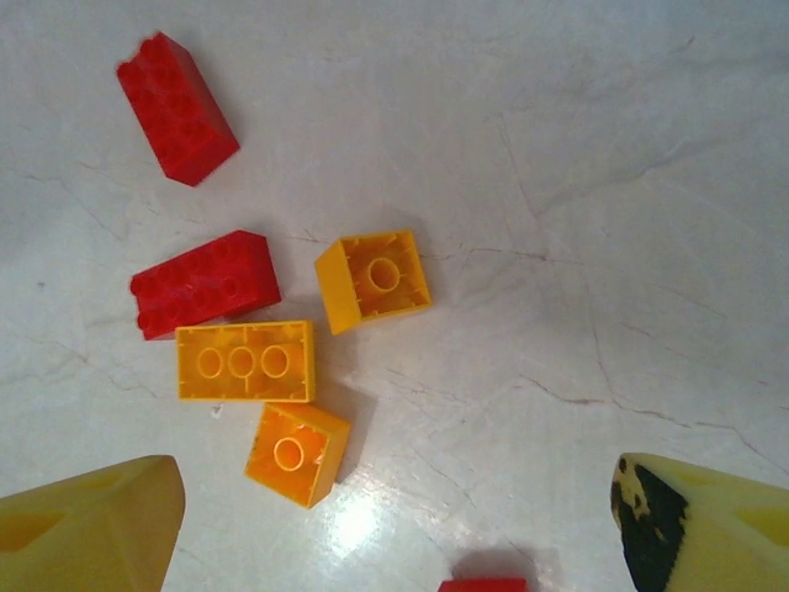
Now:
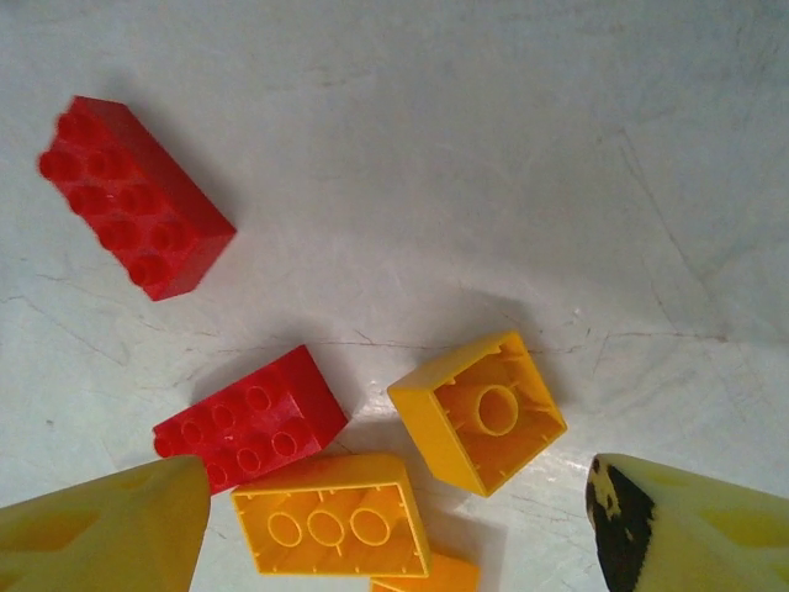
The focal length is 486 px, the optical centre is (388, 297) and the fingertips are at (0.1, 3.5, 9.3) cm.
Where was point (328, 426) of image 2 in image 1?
[265, 289]
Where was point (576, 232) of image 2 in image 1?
[464, 176]
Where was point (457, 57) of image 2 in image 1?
[413, 56]
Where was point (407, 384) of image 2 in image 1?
[328, 250]
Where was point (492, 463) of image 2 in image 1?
[371, 305]
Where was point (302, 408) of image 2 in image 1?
[250, 267]
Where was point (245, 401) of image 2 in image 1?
[209, 256]
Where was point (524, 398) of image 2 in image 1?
[408, 282]
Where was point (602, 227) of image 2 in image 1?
[480, 174]
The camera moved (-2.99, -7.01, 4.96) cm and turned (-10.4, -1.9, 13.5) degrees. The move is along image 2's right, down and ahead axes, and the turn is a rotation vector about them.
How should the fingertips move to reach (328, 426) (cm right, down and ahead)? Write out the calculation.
In image 1: (265, 289)
Lens distortion: small
With the camera's turn undone = (265, 289) rotated by (10.4, 1.9, -13.5) degrees = (271, 228)
Shift in y = 228 - 426 = -198 px
Pixels from centre = 228 - 297 = -69 px
Depth = (focal length * move down - pixels from centre * move ahead) / shift = (486 * (-7.01) - (-69) * 4.96) / (-198) = (-3406.86 - (-342.24)) / (-198) = -3064.62 / (-198) = 15.5 cm
Right of the camera = (x - centre x) * depth / focal length = (328 - 388) * 15.5 / 486 = -1.9 cm
Down from the camera = (y - centre y) * depth / focal length = (426 - 297) * 15.5 / 486 = 4.1 cm
From the fingertips = (right, down, depth) - fingertips = (-1.9, 4.1, 15.5) - (0.1, 3.5, 9.3) = (-2.0, 0.6, 6.2) cm
Would the fingertips close on that exact spot? no
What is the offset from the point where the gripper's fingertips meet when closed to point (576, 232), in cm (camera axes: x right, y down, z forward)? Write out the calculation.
In image 1: (464, 176)
Lens distortion: small
With the camera's turn undone = (464, 176) rotated by (10.4, 1.9, -13.5) degrees = (443, 59)
Shift in y = 59 - 232 = -173 px
Pixels from centre = 59 - 297 = -238 px
Depth = (focal length * move down - pixels from centre * move ahead) / shift = (486 * (-7.01) - (-238) * 4.96) / (-173) = (-3406.86 - (-1180.48)) / (-173) = -2226.38 / (-173) = 12.9 cm
Right of the camera = (x - centre x) * depth / focal length = (576 - 388) * 12.9 / 486 = 5.0 cm
Down from the camera = (y - centre y) * depth / focal length = (232 - 297) * 12.9 / 486 = -1.7 cm
From the fingertips = (right, down, depth) - fingertips = (5.0, -1.7, 12.9) - (0.1, 3.5, 9.3) = (4.9, -5.2, 3.6) cm
Would the fingertips close on that exact spot? no
